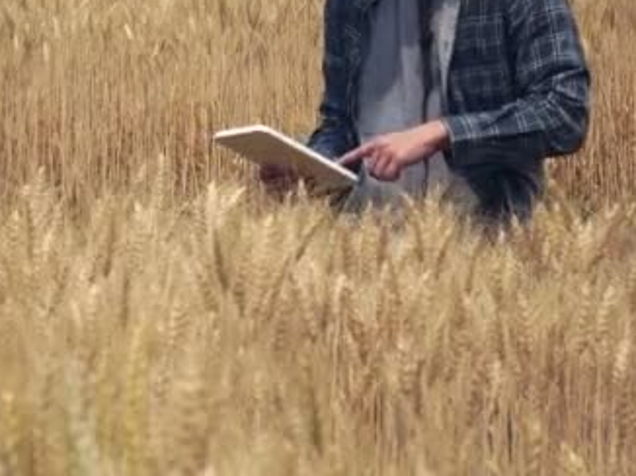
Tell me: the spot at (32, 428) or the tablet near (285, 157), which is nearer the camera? The spot at (32, 428)
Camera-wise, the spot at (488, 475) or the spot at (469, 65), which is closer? The spot at (488, 475)
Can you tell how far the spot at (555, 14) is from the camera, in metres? 4.59 meters
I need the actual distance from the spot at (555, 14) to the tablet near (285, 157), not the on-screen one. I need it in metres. 0.65 meters
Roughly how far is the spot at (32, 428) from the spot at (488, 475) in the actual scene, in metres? 0.57 meters
